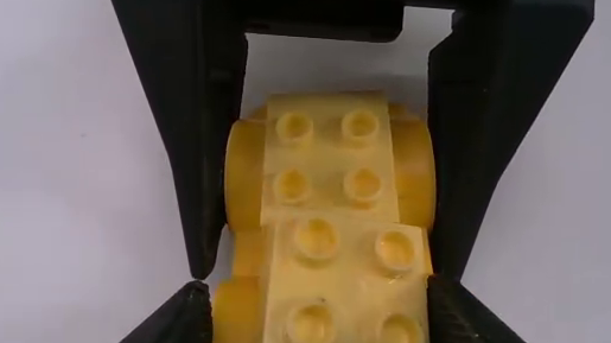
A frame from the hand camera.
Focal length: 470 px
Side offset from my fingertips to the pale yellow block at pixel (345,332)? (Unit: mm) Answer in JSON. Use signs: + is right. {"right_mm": 5}
